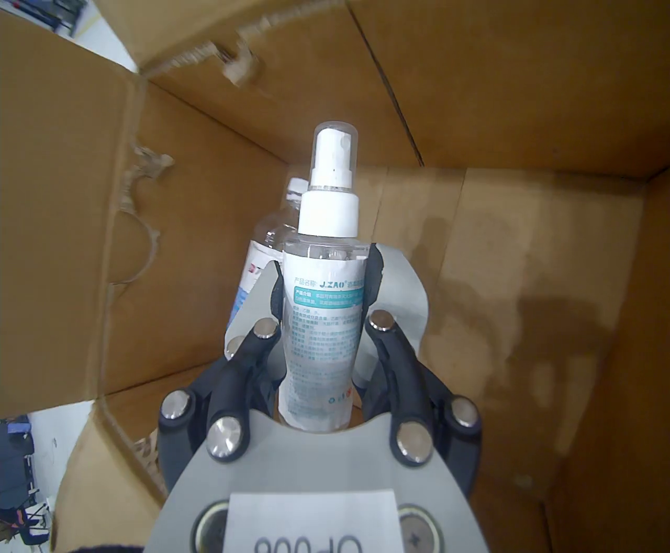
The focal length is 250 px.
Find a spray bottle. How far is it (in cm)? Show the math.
Pixel: (327, 208)
Opposite edges: (283, 272), (363, 280)
Apparent size = √((363 − 283)² + (280 − 272)²) = 80 px
True size ≈ 3.4 cm
Distance = focal length × true size / apparent size = 250 × 3.4 / 80 = 10.6 cm
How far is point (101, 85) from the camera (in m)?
0.140
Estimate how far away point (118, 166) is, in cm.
15.6
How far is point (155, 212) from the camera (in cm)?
17.9
